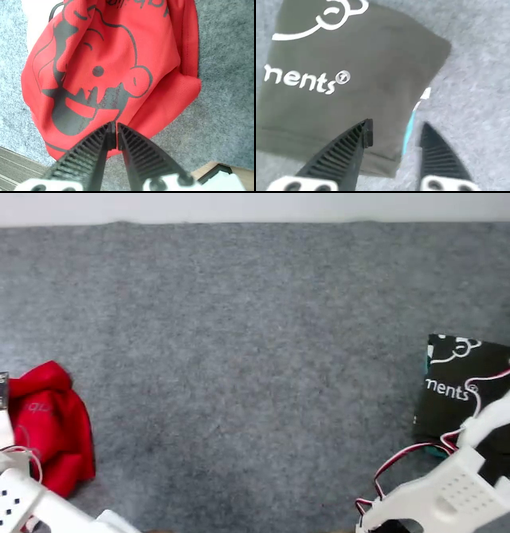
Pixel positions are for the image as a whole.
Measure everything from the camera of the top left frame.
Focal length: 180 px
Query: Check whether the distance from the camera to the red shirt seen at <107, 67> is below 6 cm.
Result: No.
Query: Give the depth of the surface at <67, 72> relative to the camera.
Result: 15.0 cm.
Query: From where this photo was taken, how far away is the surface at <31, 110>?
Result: 23.2 cm.
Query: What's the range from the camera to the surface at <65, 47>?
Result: 13.5 cm.
